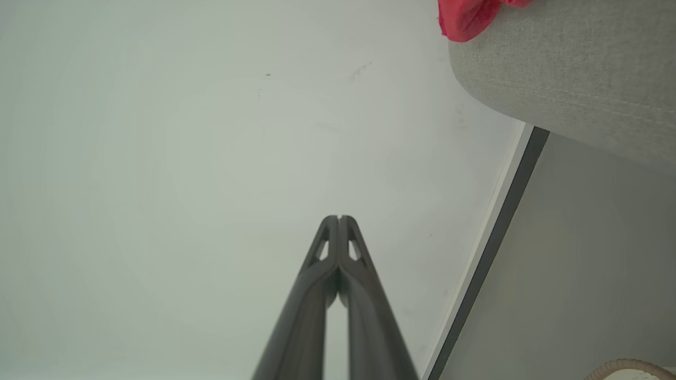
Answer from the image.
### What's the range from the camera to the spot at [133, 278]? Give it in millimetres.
about 698 millimetres

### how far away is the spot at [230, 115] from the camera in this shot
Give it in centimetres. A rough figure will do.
about 54 centimetres

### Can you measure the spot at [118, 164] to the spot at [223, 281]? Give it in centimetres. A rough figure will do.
about 36 centimetres

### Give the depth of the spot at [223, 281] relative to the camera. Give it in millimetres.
about 718 millimetres

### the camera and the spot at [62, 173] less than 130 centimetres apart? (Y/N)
Y

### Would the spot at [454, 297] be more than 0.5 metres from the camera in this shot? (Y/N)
Y

